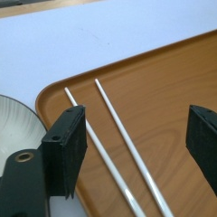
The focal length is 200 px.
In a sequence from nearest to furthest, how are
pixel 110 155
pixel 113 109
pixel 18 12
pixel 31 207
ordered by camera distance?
pixel 31 207, pixel 110 155, pixel 113 109, pixel 18 12

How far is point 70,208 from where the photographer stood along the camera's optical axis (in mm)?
160

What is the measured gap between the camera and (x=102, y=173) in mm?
177

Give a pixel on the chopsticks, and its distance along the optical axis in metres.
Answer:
(123,131), 0.204 metres

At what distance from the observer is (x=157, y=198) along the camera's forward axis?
0.533ft

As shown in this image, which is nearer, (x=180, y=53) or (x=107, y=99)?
(x=107, y=99)

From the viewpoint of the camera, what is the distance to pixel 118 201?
6.36 inches

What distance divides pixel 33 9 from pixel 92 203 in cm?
40.1

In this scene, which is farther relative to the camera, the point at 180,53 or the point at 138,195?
the point at 180,53

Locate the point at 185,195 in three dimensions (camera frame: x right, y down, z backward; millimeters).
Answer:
(67, 75, -165)

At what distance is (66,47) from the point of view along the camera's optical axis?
30.9 centimetres

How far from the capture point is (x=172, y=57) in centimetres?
30.1

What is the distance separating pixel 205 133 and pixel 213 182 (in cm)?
2.0

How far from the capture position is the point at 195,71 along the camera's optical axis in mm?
279

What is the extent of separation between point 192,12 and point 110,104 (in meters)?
0.33

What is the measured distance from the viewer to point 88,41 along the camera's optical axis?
0.32 m

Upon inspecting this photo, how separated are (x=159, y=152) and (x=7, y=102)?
0.16 meters

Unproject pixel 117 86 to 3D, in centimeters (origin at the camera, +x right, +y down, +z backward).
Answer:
(1.1, -2.8, -25.2)
